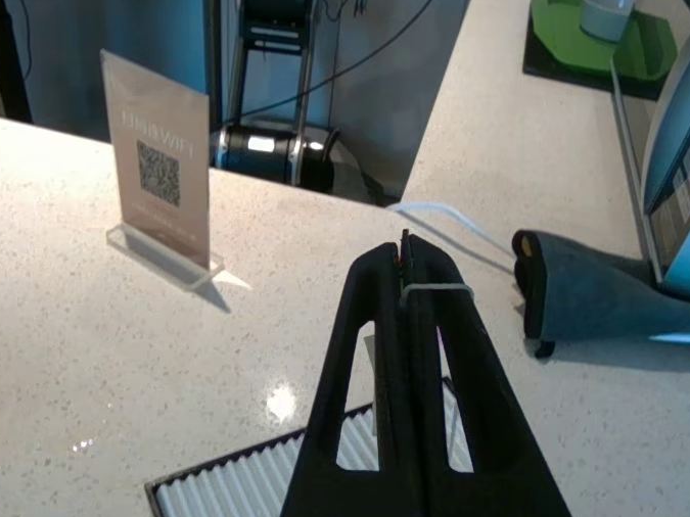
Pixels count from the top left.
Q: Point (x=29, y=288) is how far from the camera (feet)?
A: approximately 1.7 ft
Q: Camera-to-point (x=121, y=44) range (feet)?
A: approximately 6.0 ft
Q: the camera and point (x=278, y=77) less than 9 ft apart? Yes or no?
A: yes
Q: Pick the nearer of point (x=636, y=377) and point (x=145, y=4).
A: point (x=636, y=377)
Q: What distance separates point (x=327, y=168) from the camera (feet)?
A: approximately 5.3 ft
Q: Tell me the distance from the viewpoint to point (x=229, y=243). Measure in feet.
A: approximately 1.9 ft
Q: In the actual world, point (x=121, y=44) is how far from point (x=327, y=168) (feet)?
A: approximately 2.3 ft
